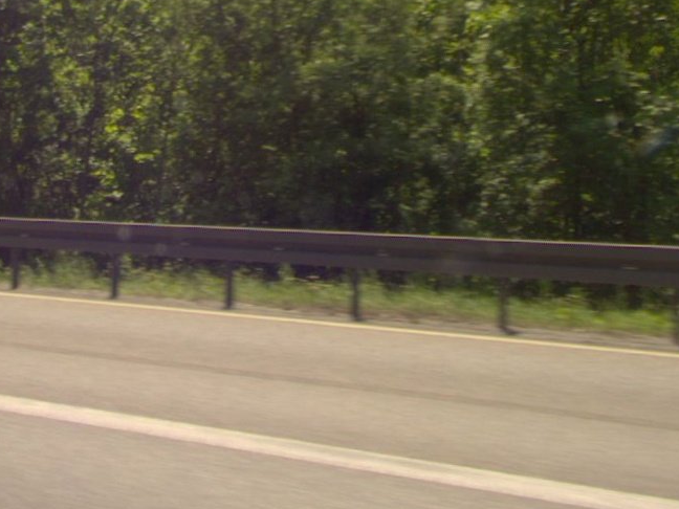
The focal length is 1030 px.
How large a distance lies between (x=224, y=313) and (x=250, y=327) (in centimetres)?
106

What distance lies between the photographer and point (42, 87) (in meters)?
21.0

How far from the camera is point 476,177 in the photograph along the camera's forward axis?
20430 mm

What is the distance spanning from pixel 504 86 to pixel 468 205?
3503mm

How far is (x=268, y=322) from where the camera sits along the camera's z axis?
9343 mm

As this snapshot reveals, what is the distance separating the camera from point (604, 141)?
1934cm

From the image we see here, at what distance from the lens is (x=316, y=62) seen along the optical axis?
48.3 feet

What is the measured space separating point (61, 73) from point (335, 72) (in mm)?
8603

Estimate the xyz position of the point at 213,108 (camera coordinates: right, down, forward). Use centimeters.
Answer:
(-238, -266, 1962)

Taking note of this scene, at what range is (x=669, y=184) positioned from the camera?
66.7ft

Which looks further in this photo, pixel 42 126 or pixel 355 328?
pixel 42 126

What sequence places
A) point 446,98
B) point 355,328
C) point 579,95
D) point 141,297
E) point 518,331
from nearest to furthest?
point 355,328
point 518,331
point 141,297
point 446,98
point 579,95

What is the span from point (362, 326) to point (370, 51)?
603 centimetres

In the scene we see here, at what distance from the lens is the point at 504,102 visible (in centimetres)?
1816

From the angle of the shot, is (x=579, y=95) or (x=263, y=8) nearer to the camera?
(x=263, y=8)

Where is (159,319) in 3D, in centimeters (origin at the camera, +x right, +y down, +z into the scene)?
(-159, 57, 918)

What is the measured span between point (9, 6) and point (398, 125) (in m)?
8.36

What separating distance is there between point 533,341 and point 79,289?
5.37 metres

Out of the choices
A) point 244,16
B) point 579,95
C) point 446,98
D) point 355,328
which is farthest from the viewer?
point 579,95

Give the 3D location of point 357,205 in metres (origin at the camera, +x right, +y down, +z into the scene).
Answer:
(0.29, -0.86, 19.61)

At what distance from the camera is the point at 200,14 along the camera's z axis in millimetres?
17978

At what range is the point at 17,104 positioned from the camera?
2356 cm

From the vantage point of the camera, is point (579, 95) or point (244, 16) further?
point (579, 95)
